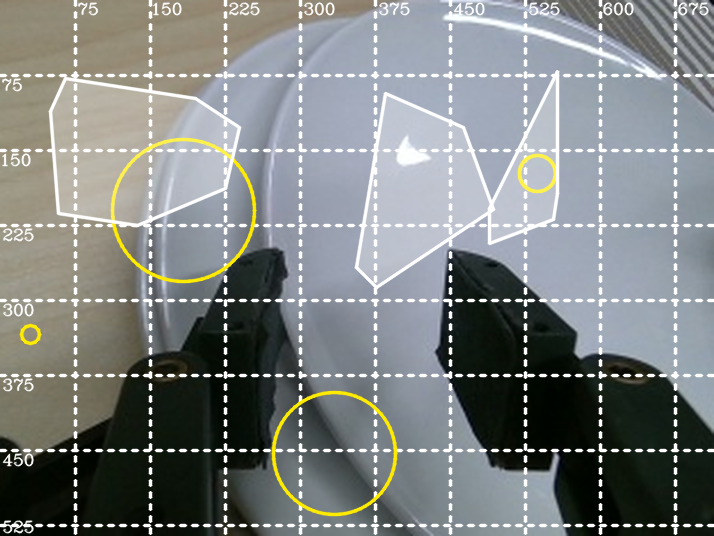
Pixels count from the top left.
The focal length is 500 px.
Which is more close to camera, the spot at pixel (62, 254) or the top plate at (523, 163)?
The spot at pixel (62, 254), by the look of it.
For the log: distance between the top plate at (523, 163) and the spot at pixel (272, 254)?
Estimated: 12.1cm.
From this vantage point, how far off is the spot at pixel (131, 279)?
It's 12.3cm away.
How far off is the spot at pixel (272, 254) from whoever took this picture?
9.8cm.
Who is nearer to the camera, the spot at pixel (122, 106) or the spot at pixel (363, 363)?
The closer one is the spot at pixel (363, 363).
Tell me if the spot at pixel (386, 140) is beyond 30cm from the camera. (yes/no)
No
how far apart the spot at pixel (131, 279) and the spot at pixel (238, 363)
About 6.7cm apart.
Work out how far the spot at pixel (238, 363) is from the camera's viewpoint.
7.2cm or so.
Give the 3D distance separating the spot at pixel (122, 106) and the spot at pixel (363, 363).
Straight line: 10.9cm.
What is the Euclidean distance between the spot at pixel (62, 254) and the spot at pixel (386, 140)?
Just about 10.0cm.
